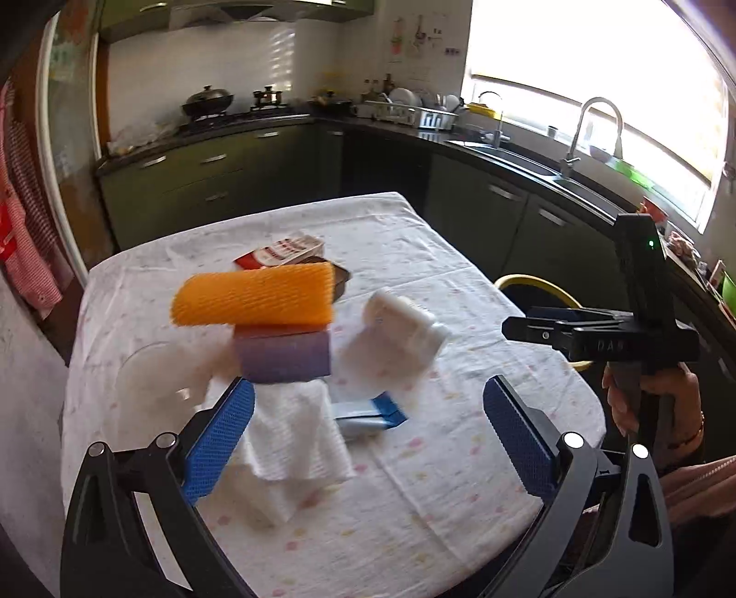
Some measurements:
The photo places pixel column 302, row 401 at a depth of 190 mm.
Judging by eye, pixel column 220, row 214 is 1383 mm from the camera.
Measured point to point, pixel column 491, row 184 and pixel column 220, row 214 are 1360 mm apart.
A string stretched from pixel column 567, row 207 to pixel column 211, row 97 would measure 1721 mm.
Given pixel column 567, row 207 and pixel column 211, row 97, the farther one from the lens is pixel column 211, row 97.
The Euclidean distance from pixel column 302, row 401 to pixel column 248, row 294 measures 92 mm.
The depth of pixel column 491, row 184 is 803 mm.
